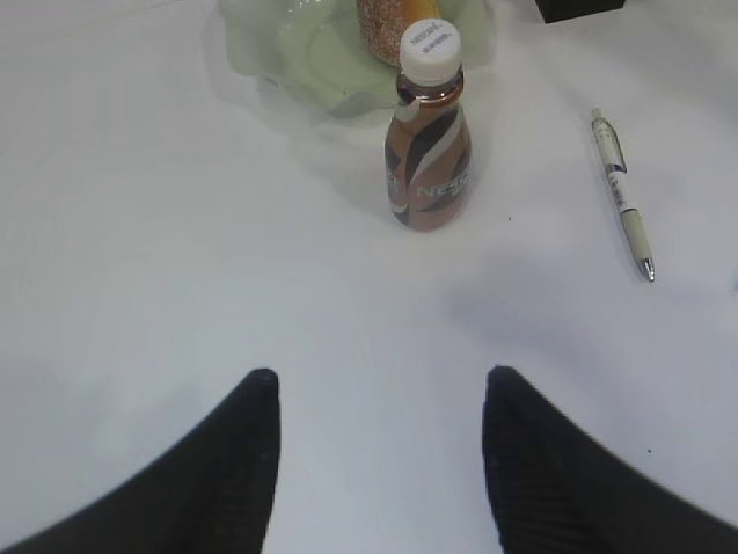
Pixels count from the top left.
Question: what depth is the spot at x=243, y=504 at
Options: 7.1 inches | 26.0 inches | 13.6 inches | 3.7 inches
Answer: 3.7 inches

Question: In this picture, how far from the camera is the spot at x=550, y=238?
Options: 16.5 inches | 5.1 inches | 9.2 inches
Answer: 16.5 inches

Question: how far between the spot at x=550, y=238 and the spot at x=243, y=504
Options: 7.6 inches | 14.4 inches | 27.5 inches
Answer: 14.4 inches

Question: Seen from the camera, which is farther off, the spot at x=465, y=26 or the spot at x=625, y=340?
Options: the spot at x=625, y=340 | the spot at x=465, y=26
Answer: the spot at x=465, y=26

Question: Compute the depth of the spot at x=413, y=291 in camera coordinates.
Options: 50.4 inches | 28.6 inches | 16.2 inches | 9.2 inches
Answer: 16.2 inches

Question: Estimate how far the spot at x=385, y=279 lies from the spot at x=465, y=26 in the physical scene.
Options: 36.7 inches | 8.7 inches | 17.9 inches | 4.3 inches
Answer: 8.7 inches

